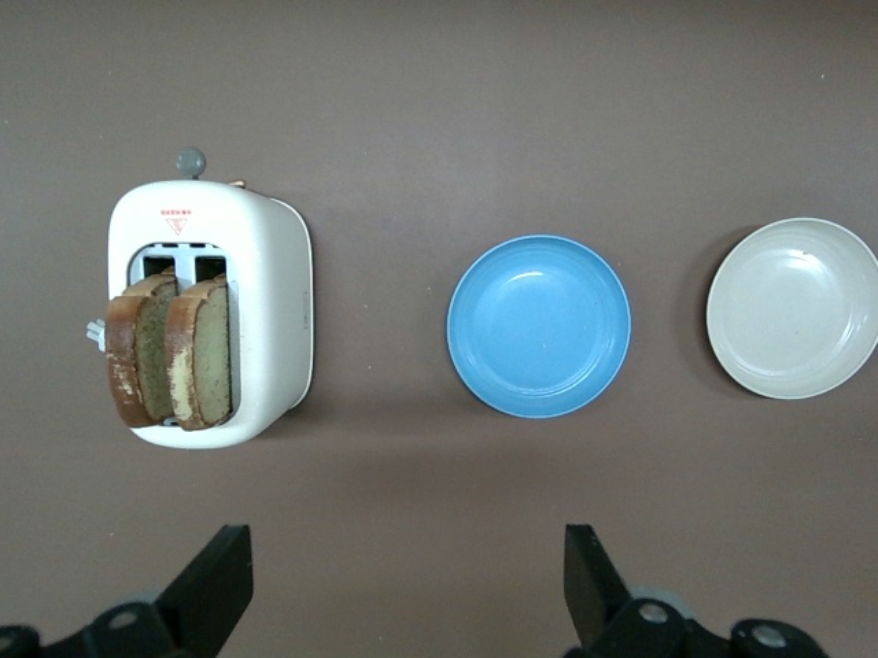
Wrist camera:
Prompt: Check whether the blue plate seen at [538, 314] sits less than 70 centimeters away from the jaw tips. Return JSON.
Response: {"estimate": true}

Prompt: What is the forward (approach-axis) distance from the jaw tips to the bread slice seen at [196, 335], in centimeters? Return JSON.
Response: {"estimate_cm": 20.9}

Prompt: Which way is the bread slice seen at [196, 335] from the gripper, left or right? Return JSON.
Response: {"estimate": "left"}

